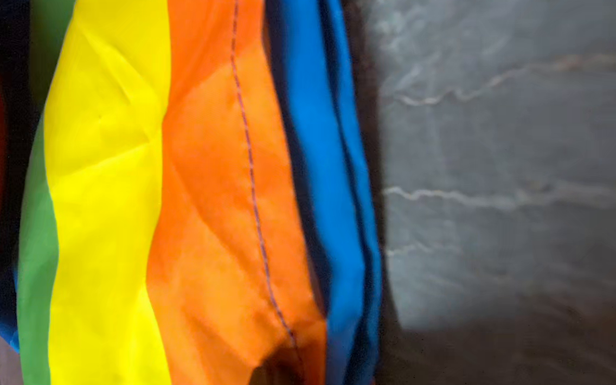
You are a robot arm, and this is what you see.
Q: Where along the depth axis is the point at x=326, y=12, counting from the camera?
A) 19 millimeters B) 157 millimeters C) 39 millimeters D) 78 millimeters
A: D
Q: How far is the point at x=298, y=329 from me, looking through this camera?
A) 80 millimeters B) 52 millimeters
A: A
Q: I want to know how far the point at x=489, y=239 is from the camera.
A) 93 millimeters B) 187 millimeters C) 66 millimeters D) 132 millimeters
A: C
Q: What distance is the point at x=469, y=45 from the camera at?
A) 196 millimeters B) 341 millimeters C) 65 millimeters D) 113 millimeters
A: C
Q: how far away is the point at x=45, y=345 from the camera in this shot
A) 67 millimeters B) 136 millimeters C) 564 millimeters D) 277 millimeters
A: B
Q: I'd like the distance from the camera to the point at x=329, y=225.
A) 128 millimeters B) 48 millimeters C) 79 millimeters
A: C
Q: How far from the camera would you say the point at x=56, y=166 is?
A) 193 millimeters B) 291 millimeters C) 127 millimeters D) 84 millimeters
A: C
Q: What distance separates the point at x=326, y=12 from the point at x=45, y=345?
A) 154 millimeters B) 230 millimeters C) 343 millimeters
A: A
